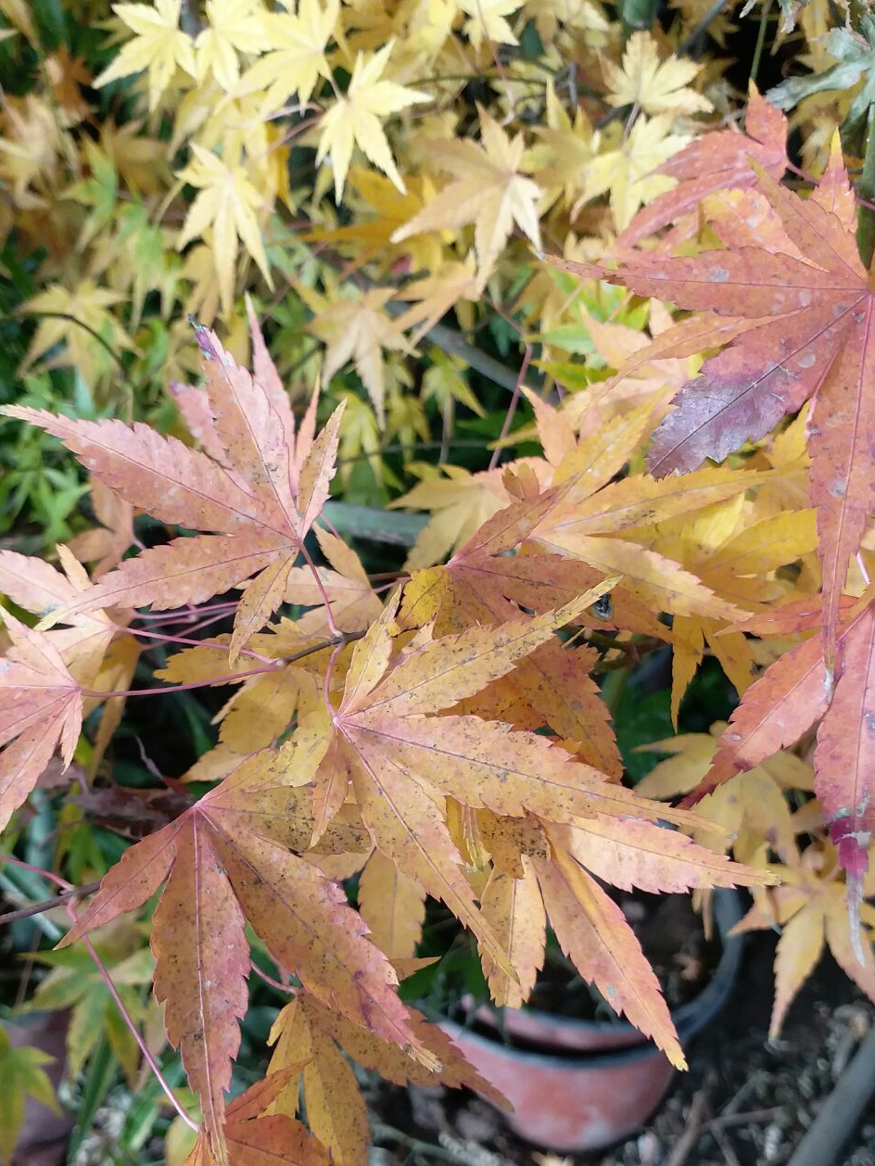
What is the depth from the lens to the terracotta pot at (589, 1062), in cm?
53.5
